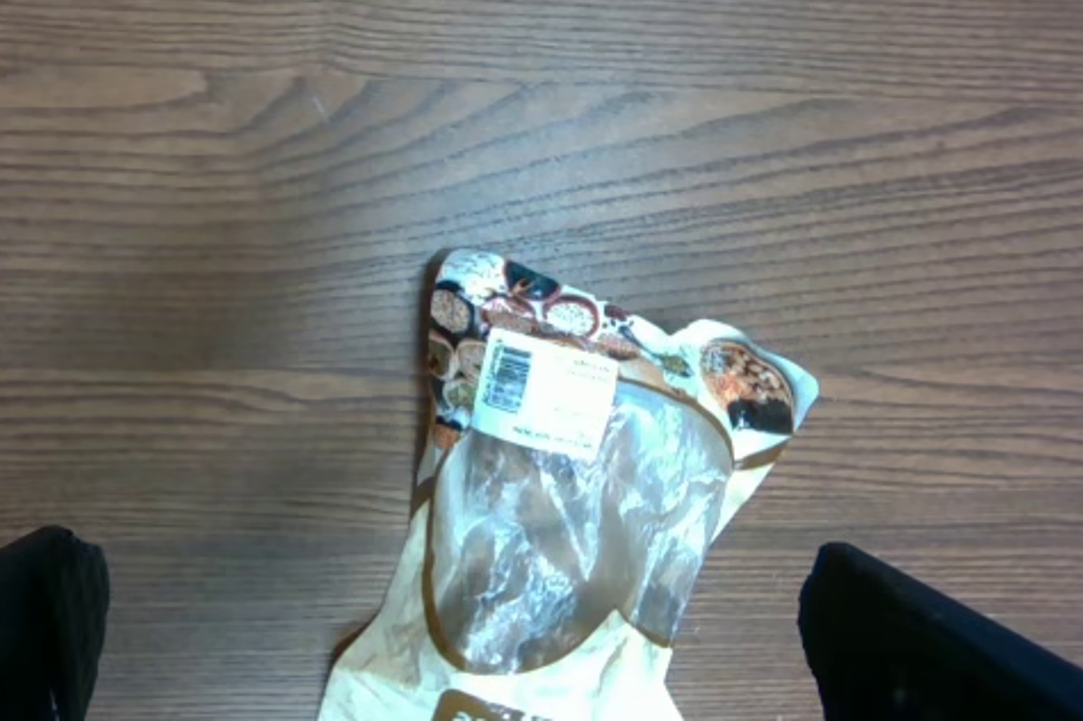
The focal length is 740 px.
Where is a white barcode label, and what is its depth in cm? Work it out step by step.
Position in the image: (548, 382)
Opposite edges: (482, 378), (610, 413)
Span in pixels = √((610 - 482)² + (413 - 378)²) = 133 px
Physical span ≈ 4.8 cm
Depth = focal length × physical span / span in pixels = 740 × 4.8 / 133 = 26.7 cm
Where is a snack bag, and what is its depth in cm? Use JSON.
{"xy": [614, 425], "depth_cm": 27.2}
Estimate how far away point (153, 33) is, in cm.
29.7
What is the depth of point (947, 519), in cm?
34.0
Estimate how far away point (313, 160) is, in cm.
30.5
